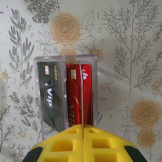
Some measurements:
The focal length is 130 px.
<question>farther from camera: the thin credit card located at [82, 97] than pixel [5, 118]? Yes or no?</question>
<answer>No.</answer>
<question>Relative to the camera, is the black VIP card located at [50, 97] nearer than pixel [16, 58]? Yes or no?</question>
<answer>Yes.</answer>
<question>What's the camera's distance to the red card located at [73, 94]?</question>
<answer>15.3 centimetres.</answer>
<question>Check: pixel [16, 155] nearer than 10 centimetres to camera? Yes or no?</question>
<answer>No.</answer>
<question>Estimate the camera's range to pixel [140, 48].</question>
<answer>18.5 centimetres.</answer>
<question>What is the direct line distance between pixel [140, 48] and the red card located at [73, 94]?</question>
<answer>11.7 centimetres.</answer>
